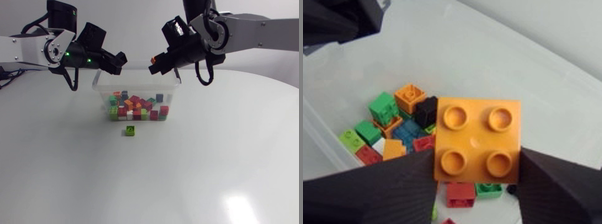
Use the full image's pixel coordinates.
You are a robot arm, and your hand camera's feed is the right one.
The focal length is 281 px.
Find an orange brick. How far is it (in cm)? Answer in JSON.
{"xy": [476, 137], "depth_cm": 9.3}
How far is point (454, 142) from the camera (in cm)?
9.3
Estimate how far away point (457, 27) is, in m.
0.303
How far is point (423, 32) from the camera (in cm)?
33.3
